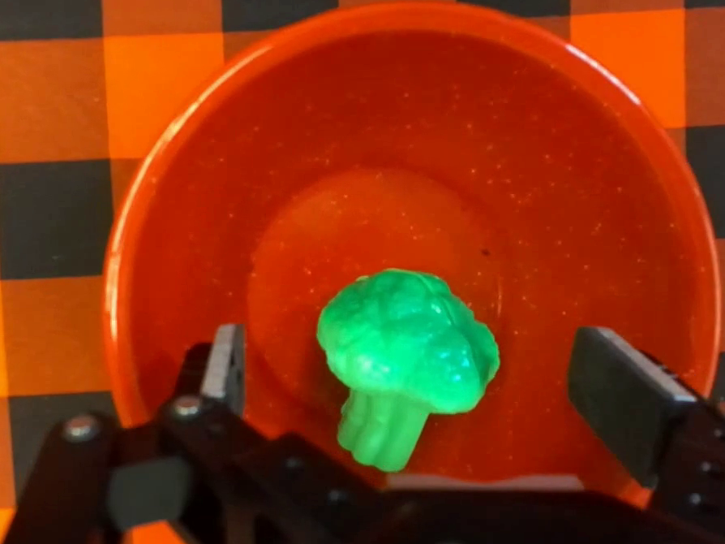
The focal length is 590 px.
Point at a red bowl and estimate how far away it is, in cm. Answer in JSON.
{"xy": [412, 139], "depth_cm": 19.6}
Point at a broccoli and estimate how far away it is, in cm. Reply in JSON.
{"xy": [409, 346], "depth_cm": 16.4}
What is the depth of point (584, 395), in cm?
15.4
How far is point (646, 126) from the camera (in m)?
0.15
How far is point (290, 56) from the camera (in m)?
0.16
